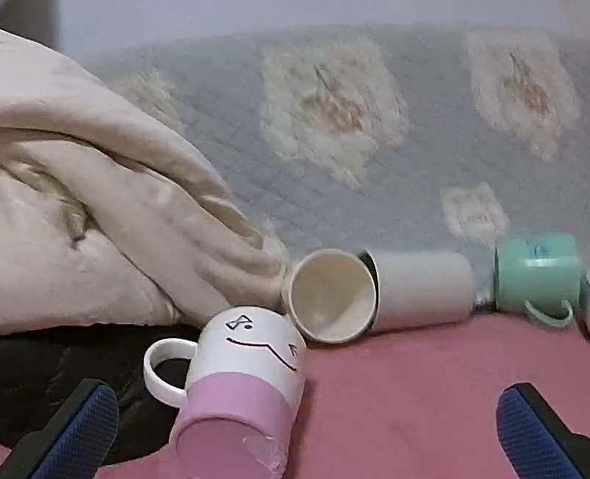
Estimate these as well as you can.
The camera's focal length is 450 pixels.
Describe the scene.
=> Several mugs and cups lie on a pink surface, including one with a face drawn on it. A crumpled cream cloth and something black are on the left. Behind them is a grey quilted backdrop with a faded floral pattern.
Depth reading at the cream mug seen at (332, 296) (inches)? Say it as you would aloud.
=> Sixteen inches.
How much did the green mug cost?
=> Can't tell from the photo.
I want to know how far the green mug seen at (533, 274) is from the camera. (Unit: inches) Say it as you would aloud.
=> Sixteen inches.
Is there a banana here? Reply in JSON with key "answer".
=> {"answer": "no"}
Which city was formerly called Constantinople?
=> Istanbul
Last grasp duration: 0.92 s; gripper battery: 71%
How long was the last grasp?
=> The last grasp lasted 0.92 s.
